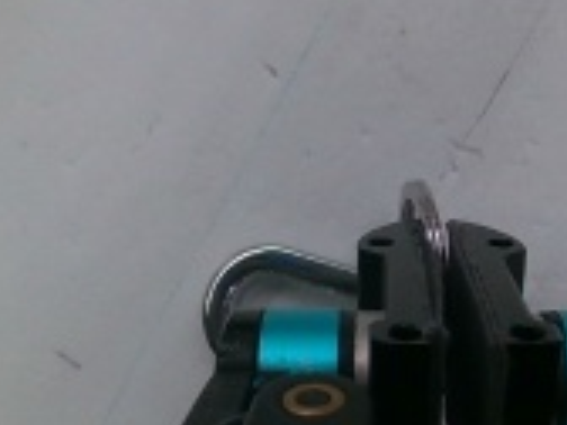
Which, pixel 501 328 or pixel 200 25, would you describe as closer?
pixel 501 328

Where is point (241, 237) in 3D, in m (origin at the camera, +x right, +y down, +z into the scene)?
(-0.007, 0.005, 0.135)

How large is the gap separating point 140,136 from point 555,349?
0.10 m

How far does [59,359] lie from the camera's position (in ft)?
0.46

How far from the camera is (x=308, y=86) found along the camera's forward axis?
0.448 ft

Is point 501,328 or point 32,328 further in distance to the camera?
point 32,328

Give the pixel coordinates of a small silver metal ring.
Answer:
(420,204)

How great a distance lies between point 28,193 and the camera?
0.483 ft

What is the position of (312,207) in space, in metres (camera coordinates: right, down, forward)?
(0.006, -0.001, 0.132)

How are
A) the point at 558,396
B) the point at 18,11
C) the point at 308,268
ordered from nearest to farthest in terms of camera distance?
1. the point at 558,396
2. the point at 308,268
3. the point at 18,11

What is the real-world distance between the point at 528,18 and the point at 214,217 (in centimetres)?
6.7

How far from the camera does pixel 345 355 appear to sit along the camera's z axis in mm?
79

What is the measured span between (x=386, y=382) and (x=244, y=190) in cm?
6.9

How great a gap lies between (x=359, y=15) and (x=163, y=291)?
0.06m

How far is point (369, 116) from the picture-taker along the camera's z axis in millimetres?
133

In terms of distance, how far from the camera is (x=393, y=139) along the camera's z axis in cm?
13.1

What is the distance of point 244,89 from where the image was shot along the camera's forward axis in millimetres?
140

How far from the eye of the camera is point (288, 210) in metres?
0.13
